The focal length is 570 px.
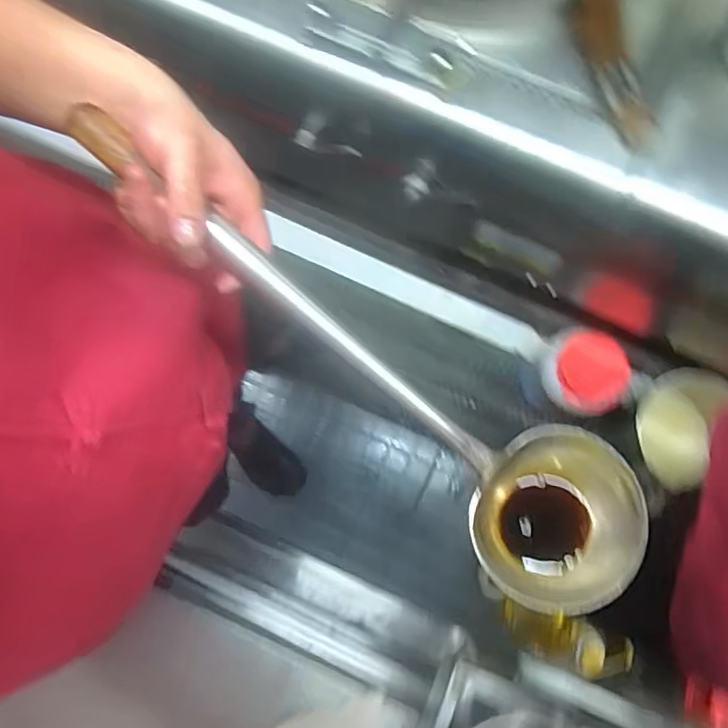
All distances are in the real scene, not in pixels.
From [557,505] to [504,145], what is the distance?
489 mm

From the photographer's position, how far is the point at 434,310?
5.003ft

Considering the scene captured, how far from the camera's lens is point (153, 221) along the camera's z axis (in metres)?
0.39

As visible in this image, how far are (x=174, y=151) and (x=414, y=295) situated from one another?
1193 mm

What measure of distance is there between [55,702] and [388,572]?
71.7cm

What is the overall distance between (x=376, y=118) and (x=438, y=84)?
0.14 metres

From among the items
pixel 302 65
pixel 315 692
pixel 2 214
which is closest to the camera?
pixel 2 214

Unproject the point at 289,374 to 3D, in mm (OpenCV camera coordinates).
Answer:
(-196, 29, 1516)

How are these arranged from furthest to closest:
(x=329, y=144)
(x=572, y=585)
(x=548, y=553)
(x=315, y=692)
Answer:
(x=329, y=144) → (x=315, y=692) → (x=548, y=553) → (x=572, y=585)

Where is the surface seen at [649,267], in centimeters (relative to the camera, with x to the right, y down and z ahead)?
(46.0, -15.6, 91.3)

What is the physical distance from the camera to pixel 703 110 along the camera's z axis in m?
0.75

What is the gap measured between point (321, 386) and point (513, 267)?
62.9cm

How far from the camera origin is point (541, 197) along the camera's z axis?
819 mm

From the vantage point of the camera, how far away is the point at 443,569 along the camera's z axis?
138.3 cm

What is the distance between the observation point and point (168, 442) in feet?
1.27

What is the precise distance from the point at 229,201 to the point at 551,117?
1.789 feet

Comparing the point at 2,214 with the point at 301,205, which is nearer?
the point at 2,214

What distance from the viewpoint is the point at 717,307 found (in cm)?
93.8

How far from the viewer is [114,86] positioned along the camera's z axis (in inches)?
15.33

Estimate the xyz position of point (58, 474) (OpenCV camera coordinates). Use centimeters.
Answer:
(-16.1, 5.8, 30.5)

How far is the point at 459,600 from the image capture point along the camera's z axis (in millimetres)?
1348

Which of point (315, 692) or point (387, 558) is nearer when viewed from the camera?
point (315, 692)

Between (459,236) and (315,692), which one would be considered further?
(459,236)
